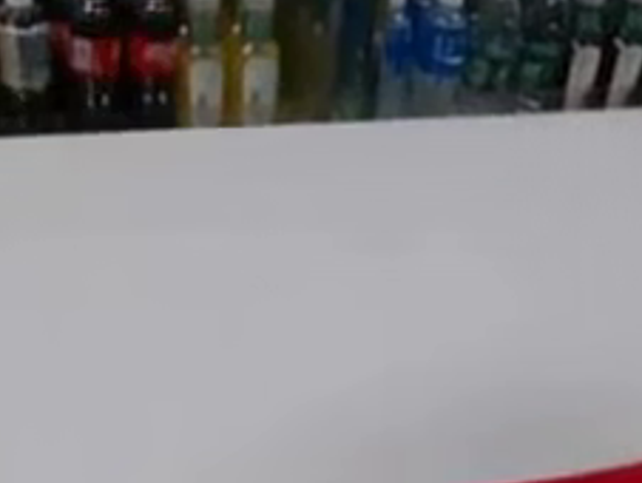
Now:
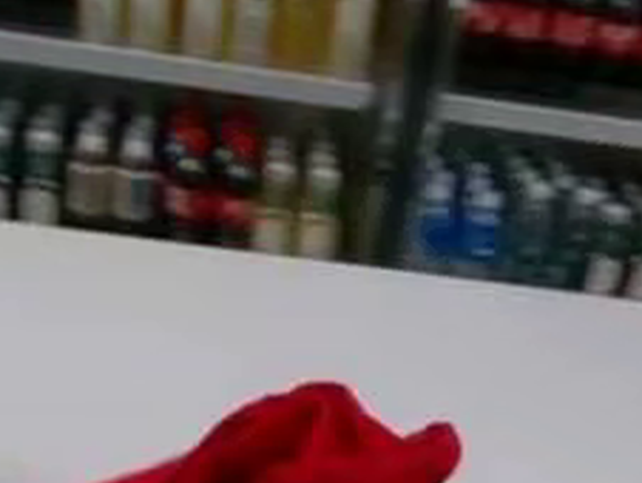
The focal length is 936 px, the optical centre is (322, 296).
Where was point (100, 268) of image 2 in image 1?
[167, 197]
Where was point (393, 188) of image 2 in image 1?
[346, 2]
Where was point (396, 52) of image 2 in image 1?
out of view
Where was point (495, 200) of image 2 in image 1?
out of view
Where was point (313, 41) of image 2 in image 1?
out of view
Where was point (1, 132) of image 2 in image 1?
out of view
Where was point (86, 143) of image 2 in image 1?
out of view
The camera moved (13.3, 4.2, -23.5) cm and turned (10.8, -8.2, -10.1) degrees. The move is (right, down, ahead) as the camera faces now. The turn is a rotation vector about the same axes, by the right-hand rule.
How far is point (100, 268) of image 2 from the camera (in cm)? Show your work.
Same point in image 1: (167, 197)
Lens distortion: small
With the camera's turn undone = (167, 197) rotated by (-10.8, 8.2, 10.1) degrees = (306, 360)
Shift in x = 306 - 100 = 206 px
Pixels from centre = 306 - 322 = -16 px
Depth = (focal length * move right - pixels from centre * move ahead) / shift = (936 * 13.3 - (-16) * (-23.5)) / 206 = (12448.8 - 376) / 206 = 12072.8 / 206 = 58.6 cm
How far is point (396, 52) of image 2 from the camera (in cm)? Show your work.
Same point in image 1: out of view, so can't triangulate
Estimated depth: about 129.5 cm
